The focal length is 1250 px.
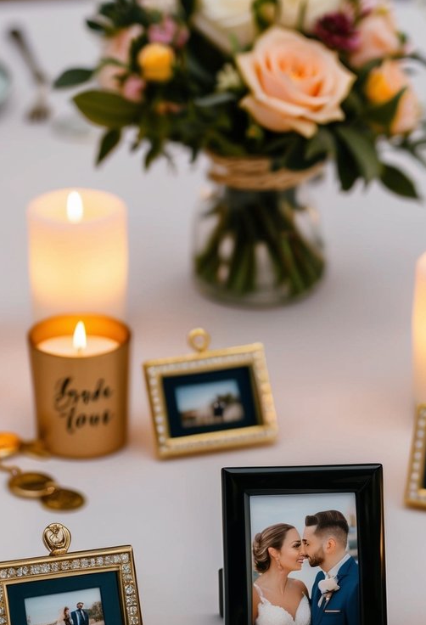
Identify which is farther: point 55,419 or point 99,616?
point 55,419

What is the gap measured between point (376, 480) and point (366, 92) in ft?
1.63

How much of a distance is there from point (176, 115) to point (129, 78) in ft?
0.18

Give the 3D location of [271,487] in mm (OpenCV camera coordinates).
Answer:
(39, 116, 828)

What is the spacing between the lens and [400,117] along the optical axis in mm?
1213

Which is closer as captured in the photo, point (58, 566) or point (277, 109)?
point (58, 566)

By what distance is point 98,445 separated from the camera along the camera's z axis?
3.51 ft

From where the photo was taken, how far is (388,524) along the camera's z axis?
98 centimetres

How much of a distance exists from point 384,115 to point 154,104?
0.22 meters

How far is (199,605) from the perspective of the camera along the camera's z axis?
2.91 feet

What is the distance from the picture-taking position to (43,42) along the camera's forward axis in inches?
79.3

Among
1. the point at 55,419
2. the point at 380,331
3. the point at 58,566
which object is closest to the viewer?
the point at 58,566

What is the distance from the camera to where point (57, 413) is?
1.06 meters

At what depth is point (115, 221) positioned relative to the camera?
124 centimetres

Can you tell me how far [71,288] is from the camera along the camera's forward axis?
123cm

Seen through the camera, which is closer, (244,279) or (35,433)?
(35,433)

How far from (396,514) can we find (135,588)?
26 cm

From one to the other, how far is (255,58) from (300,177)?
0.14 meters

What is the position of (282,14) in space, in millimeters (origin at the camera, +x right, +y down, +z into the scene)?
(66, -283, 1200)

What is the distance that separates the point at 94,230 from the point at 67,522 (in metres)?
0.34

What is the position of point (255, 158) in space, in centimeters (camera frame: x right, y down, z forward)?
(4, -15, 122)

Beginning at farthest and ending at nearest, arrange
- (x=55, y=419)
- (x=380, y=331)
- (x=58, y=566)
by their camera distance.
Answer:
(x=380, y=331), (x=55, y=419), (x=58, y=566)

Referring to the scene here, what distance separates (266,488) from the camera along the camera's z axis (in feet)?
2.72
